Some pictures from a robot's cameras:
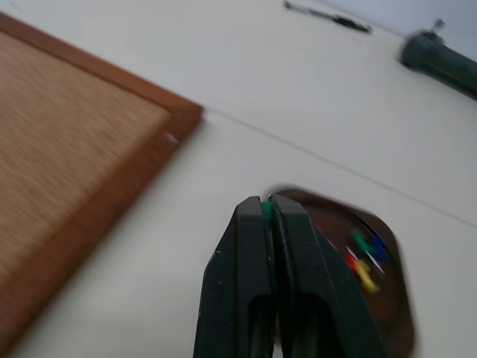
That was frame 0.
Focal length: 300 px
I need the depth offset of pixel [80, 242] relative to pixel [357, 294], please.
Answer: 0.078 m.
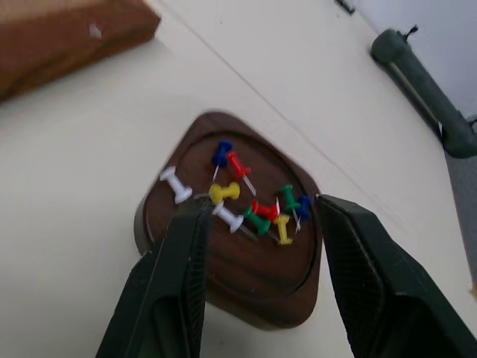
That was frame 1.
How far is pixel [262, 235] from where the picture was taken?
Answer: 0.160 m.
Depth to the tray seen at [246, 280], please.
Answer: 0.139 m.
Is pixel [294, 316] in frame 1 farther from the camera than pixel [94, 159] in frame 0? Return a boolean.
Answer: False
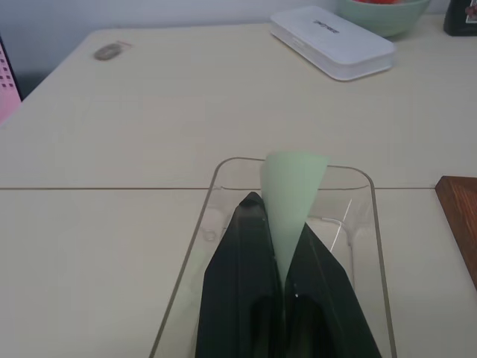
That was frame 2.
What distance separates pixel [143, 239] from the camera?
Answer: 0.224 m.
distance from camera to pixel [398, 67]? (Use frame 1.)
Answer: 0.462 m.
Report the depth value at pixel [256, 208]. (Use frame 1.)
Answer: 0.160 m.
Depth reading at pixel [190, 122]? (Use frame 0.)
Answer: 0.218 m.
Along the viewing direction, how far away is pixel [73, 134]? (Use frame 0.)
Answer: 0.179 m.
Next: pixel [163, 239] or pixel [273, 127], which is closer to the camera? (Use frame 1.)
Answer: Pixel [163, 239].
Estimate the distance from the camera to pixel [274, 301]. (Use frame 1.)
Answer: 0.141 m.
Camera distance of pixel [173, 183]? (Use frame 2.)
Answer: 0.262 m.
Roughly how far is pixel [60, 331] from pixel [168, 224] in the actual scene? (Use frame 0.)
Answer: 0.068 m.
